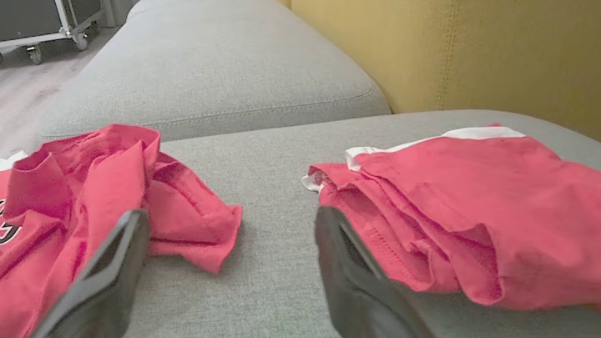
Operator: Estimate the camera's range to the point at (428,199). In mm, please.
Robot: 230 mm
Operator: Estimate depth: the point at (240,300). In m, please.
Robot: 0.217 m
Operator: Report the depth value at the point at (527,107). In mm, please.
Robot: 608 mm
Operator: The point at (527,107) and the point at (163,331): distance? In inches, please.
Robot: 22.6 in
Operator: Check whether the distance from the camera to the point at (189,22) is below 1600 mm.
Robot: yes
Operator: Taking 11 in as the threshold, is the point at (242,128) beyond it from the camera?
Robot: yes
